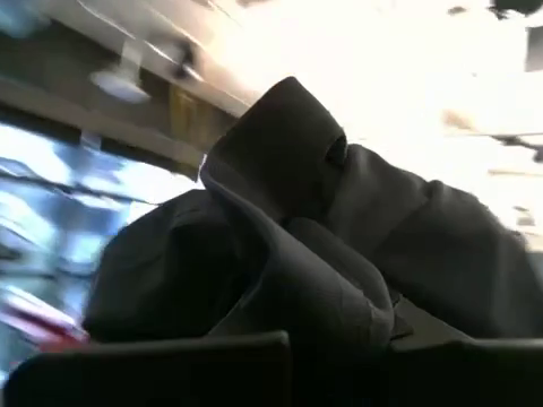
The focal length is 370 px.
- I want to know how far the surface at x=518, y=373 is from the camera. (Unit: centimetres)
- I'd say 3.6 cm.
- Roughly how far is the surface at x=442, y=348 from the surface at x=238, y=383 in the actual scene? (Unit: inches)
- It comes to 0.9 in.
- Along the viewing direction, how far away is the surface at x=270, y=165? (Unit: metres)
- It's roughly 0.133 m from the lens.
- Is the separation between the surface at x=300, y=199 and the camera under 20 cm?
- yes
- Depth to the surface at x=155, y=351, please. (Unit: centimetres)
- About 3.7 cm from the camera.
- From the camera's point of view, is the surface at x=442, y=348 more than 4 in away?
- no
